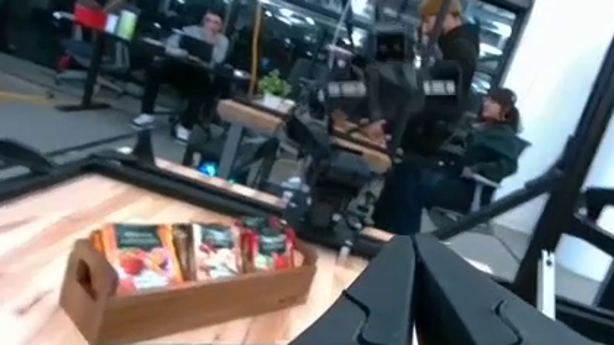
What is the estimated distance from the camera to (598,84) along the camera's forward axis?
0.691 metres

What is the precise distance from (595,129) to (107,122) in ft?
14.284

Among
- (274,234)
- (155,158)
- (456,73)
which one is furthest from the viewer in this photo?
(155,158)

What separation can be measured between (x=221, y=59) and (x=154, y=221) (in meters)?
3.542

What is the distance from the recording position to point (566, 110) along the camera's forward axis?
3952 millimetres

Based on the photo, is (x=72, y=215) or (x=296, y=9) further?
(x=296, y=9)

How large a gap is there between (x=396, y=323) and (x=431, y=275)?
0.021m

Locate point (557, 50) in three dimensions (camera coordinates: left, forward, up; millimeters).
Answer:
(-2217, 3936, 1084)

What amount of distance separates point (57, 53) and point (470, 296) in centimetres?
503.5

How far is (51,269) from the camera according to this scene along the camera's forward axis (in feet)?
1.615

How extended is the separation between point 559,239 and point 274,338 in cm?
52.9

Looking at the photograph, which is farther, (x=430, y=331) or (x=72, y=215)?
(x=72, y=215)

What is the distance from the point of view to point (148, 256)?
17.49 inches

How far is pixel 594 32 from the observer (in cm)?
383.3

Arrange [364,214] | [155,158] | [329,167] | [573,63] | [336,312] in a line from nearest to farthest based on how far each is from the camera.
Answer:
1. [336,312]
2. [329,167]
3. [364,214]
4. [155,158]
5. [573,63]

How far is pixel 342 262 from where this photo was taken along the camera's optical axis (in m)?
0.731

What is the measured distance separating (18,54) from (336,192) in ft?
15.319

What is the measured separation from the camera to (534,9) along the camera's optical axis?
395.4 centimetres

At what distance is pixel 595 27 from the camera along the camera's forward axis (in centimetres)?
382.6

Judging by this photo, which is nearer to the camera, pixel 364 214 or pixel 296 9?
pixel 364 214

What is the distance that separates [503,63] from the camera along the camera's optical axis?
4.089m

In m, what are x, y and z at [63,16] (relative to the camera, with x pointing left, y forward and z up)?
(2.089, 4.423, 1.353)

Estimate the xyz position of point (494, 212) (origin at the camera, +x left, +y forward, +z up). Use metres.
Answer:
(-0.313, 0.757, -0.067)
